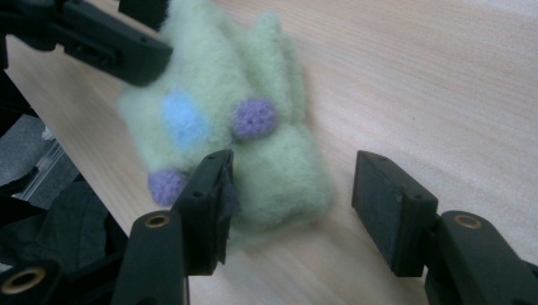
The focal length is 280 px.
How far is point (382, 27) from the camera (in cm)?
13.7
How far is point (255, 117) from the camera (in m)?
0.109
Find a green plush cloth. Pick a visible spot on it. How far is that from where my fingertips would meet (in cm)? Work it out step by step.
Where the fingertips would meet: at (290, 173), depth ≈ 11.2 cm
Green plush cloth: at (222, 102), depth ≈ 10.9 cm
Forward = object depth - fingertip depth = 10.9 - 11.2 = -0.3 cm
Right of the fingertips ≈ -2.7 cm
Down from the fingertips ≈ -2.8 cm
Straight-line distance = sqrt(forward^2 + right^2 + down^2) = sqrt((-0.3)^2 + (-2.7)^2 + (-2.8)^2) = 3.9 cm
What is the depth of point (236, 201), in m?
0.089
